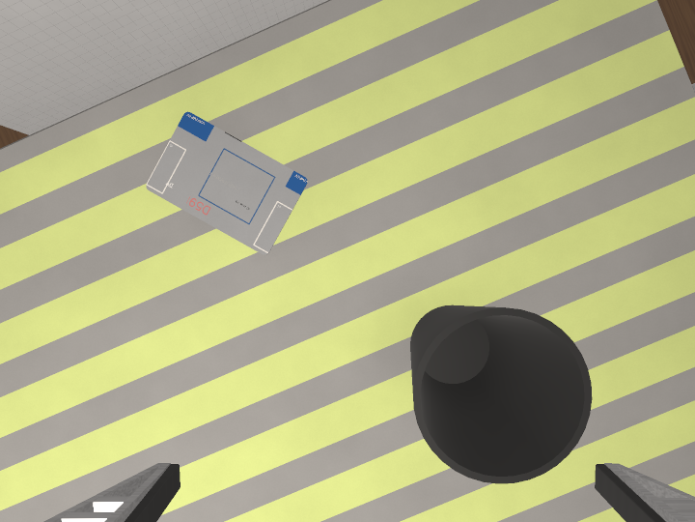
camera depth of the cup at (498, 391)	20.8 centimeters
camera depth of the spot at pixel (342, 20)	23.2 centimeters
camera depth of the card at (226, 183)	23.5 centimeters
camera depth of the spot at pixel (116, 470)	24.2 centimeters
